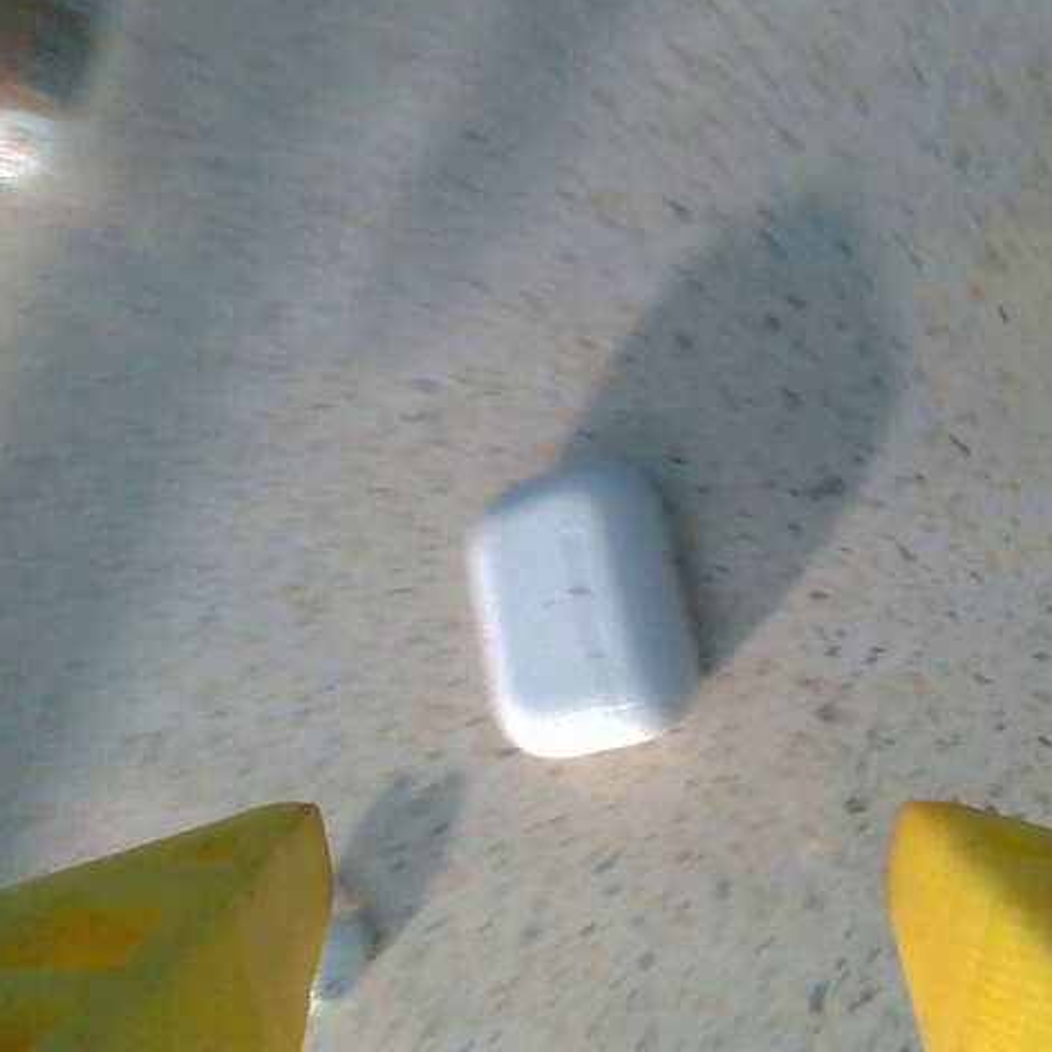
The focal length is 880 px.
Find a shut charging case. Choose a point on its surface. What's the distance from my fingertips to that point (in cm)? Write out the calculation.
Where the fingertips would meet: pixel (607, 849), depth ≈ 9.3 cm
Shut charging case: pixel (580, 612), depth ≈ 17.3 cm
Ahead = object depth - fingertip depth = 17.3 - 9.3 = 8.0 cm
Right of the fingertips ≈ -0.4 cm
Down from the fingertips ≈ -1.7 cm
Total distance = √(ahead² + right² + down²) = √(8.0² + (-0.4)² + (-1.7)²) = 8.2 cm
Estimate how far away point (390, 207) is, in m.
0.246
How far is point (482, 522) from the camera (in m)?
0.192
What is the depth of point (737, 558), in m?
0.182
